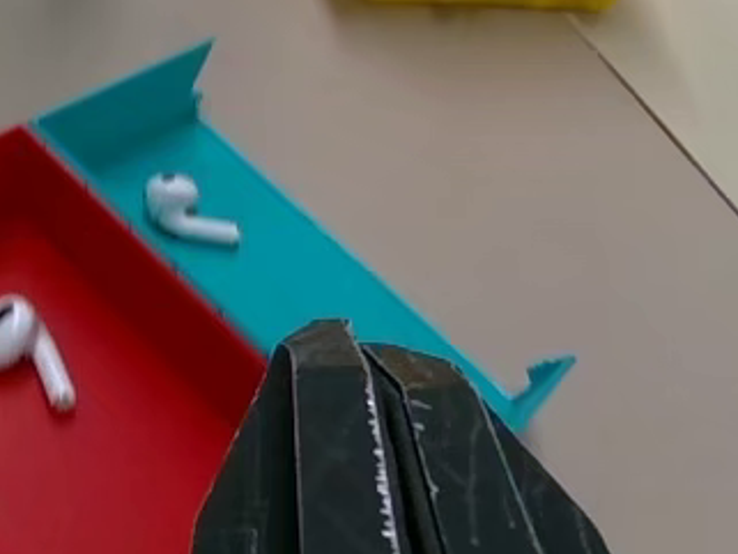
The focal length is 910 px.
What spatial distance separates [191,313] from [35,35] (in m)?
0.138

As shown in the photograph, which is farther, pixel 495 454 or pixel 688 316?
pixel 688 316

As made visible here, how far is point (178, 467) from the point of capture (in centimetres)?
22.2

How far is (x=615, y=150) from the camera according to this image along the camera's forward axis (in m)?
0.396

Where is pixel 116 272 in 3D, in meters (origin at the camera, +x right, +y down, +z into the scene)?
(-0.066, -0.001, 0.232)

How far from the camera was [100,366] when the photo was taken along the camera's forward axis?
23.0cm

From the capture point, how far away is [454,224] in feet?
1.062

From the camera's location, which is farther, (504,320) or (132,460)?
(504,320)

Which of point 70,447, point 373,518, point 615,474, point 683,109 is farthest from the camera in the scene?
point 683,109

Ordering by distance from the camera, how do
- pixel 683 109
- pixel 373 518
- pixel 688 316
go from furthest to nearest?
pixel 683 109, pixel 688 316, pixel 373 518

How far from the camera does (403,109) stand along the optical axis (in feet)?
1.161

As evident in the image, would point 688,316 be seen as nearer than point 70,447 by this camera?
No

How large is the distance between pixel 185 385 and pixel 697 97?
319 mm

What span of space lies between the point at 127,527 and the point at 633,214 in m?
0.245

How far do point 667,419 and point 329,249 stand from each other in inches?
4.89

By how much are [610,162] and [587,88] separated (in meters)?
0.047

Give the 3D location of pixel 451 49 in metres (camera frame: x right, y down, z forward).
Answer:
(0.035, -0.097, 0.393)

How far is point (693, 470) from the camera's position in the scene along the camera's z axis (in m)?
0.295

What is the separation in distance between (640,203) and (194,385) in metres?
0.220

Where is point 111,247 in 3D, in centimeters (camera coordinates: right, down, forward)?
(-6.6, -0.8, 22.8)

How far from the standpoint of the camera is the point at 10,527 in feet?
0.648

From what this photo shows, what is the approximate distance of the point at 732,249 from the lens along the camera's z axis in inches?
15.13

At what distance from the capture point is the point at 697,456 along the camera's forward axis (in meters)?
0.300
